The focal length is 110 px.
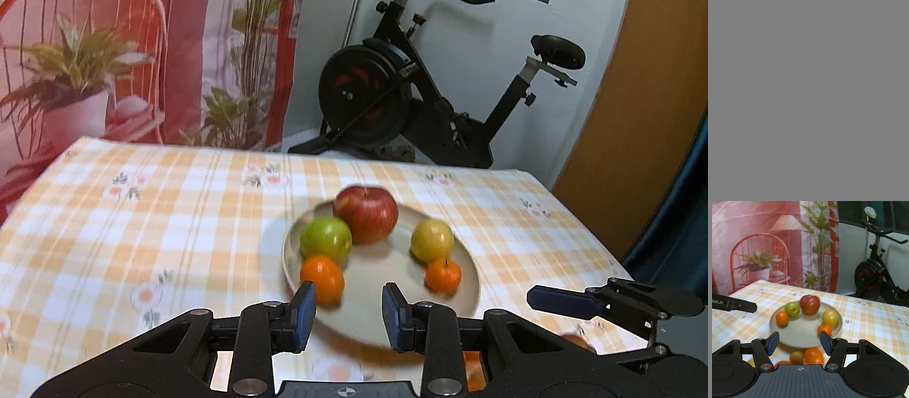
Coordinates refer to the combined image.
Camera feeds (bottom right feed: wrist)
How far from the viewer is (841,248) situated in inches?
53.02

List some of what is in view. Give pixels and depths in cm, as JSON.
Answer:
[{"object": "checked worktop", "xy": [873, 322], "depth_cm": 31.5}, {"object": "red apple", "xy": [810, 306], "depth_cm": 31.3}]

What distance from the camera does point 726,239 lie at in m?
0.472

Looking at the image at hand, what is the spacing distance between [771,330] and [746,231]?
0.638 m

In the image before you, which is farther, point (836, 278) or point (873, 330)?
point (836, 278)

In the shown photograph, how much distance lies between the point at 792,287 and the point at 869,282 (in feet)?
3.344

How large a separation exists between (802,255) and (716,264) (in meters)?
0.615

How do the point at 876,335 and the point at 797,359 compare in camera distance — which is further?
the point at 876,335

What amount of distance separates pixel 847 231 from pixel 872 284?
754 millimetres

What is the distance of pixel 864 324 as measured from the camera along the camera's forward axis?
1.015 feet

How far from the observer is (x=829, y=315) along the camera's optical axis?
0.933ft

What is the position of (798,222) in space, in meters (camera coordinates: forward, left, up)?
(0.678, 0.069, 0.554)

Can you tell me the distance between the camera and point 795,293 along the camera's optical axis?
493 millimetres

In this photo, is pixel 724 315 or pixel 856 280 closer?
pixel 724 315

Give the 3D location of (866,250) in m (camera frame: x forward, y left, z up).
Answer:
(1.396, -0.822, 0.716)

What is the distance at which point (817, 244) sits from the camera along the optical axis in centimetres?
83.6

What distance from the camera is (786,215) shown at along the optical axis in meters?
0.606

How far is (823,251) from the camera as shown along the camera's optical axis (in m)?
0.894
